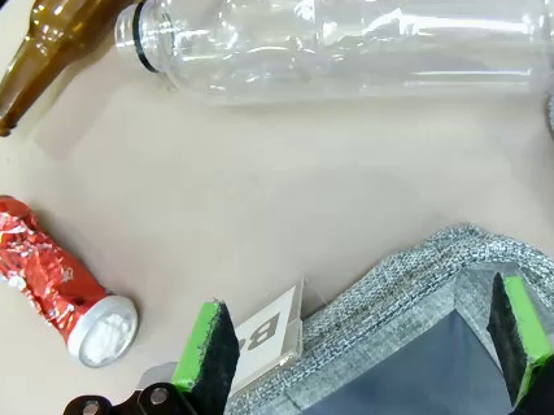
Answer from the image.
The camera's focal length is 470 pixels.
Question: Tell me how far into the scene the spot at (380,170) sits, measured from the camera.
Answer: Its depth is about 24.1 cm.

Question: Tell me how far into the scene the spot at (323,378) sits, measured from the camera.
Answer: Its depth is about 23.4 cm.

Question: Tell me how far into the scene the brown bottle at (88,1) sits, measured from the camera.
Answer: Its depth is about 25.4 cm.

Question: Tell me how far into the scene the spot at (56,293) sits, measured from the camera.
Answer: Its depth is about 25.6 cm.

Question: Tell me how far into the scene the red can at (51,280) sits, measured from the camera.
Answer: Its depth is about 25.9 cm.

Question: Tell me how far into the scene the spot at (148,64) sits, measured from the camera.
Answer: Its depth is about 22.6 cm.

